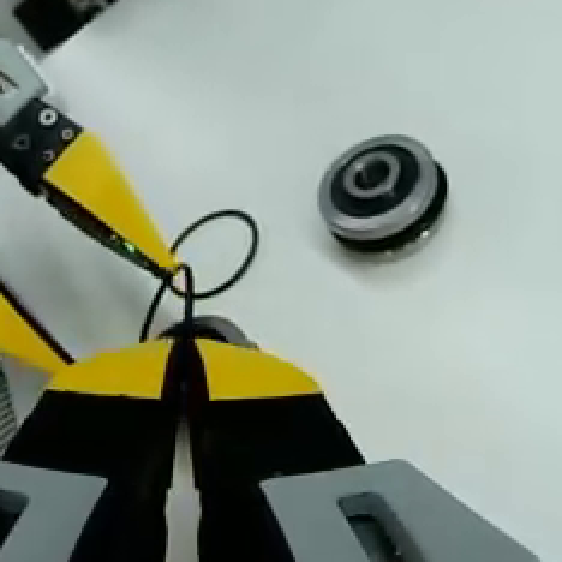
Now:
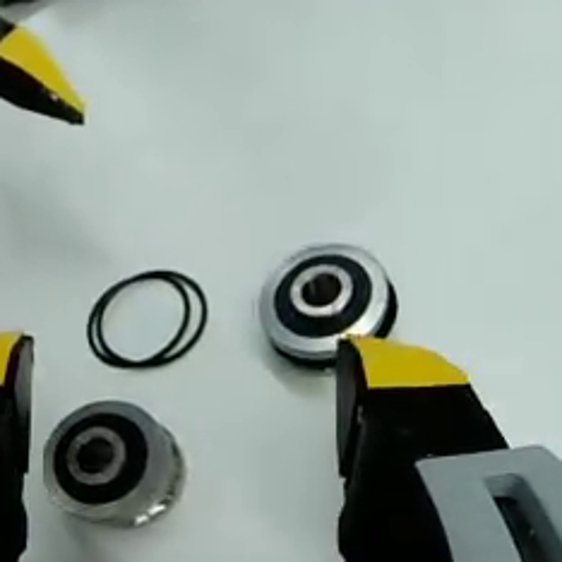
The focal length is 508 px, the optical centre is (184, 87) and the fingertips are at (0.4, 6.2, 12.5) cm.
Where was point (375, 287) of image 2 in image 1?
[422, 166]
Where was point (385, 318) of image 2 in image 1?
[435, 193]
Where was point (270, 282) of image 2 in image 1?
[324, 179]
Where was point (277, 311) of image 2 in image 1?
[334, 201]
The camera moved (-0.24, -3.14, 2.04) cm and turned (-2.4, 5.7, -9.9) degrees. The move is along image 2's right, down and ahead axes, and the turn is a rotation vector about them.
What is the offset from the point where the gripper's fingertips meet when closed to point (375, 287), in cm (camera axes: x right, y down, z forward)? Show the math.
In image 1: (422, 166)
Lens distortion: too large to triangulate
Estimated depth: about 13.9 cm
Right of the camera: about 5.9 cm
Down from the camera: about 6.1 cm
Offset = (right, down, depth) - fingertips = (5.9, 6.1, 13.9) - (0.4, 6.2, 12.5) = (5.5, -0.1, 1.4) cm
Would the fingertips close on that exact spot? no
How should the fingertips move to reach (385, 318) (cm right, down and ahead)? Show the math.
In image 1: (435, 193)
Lens distortion: too large to triangulate
Estimated depth: about 13.4 cm
Right of the camera: about 6.1 cm
Down from the camera: about 7.0 cm
Offset = (right, down, depth) - fingertips = (6.1, 7.0, 13.4) - (0.4, 6.2, 12.5) = (5.7, 0.8, 0.9) cm
Would the fingertips close on that exact spot? no
